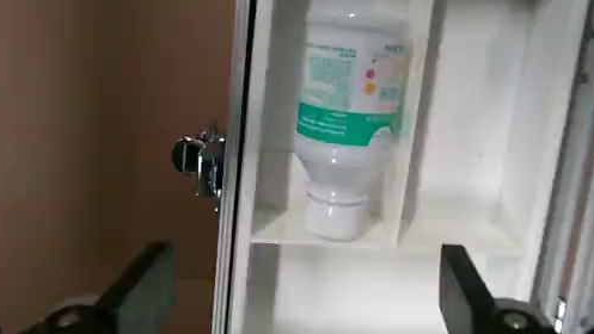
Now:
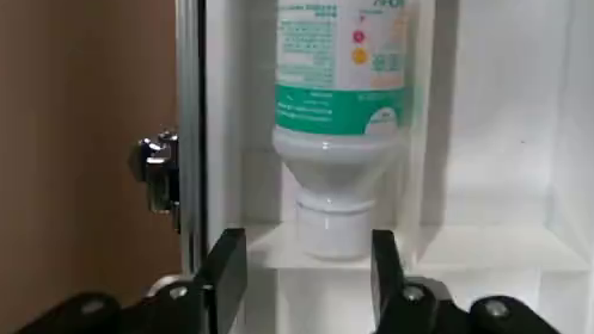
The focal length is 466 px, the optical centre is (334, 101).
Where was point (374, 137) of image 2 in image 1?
[374, 149]
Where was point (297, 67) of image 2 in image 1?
[320, 92]
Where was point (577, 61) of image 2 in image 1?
[526, 97]
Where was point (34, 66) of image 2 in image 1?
[63, 60]
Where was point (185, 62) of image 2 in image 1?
[234, 81]
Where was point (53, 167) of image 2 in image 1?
[72, 151]
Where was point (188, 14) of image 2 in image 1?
[240, 45]
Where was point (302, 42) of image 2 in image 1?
[327, 74]
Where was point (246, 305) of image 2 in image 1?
[253, 275]
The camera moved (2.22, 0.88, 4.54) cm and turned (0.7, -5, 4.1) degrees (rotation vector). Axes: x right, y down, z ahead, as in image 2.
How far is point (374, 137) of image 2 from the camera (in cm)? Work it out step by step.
In image 1: (374, 149)
Lens distortion: small
Without the rotation = (374, 149) rotated by (-0.7, 5, -4.1) degrees = (419, 151)
Shift in x = 419 - 374 = 45 px
Pixels from centre = 419 - 334 = 85 px
Depth = (focal length × move right - pixels from centre × move ahead) / shift = (466 × 2.22 - 85 × 4.54) / 45 = (1034.52 - 385.9) / 45 = 648.62 / 45 = 14.4 cm
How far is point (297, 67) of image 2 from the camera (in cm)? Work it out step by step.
In image 1: (320, 92)
Lens distortion: small
Without the rotation = (320, 92) rotated by (-0.7, 5, -4.1) degrees = (360, 97)
Shift in x = 360 - 297 = 63 px
Pixels from centre = 360 - 334 = 26 px
Depth = (focal length × move right - pixels from centre × move ahead) / shift = (466 × 2.22 - 26 × 4.54) / 63 = (1034.52 - 118.04) / 63 = 916.48 / 63 = 14.5 cm
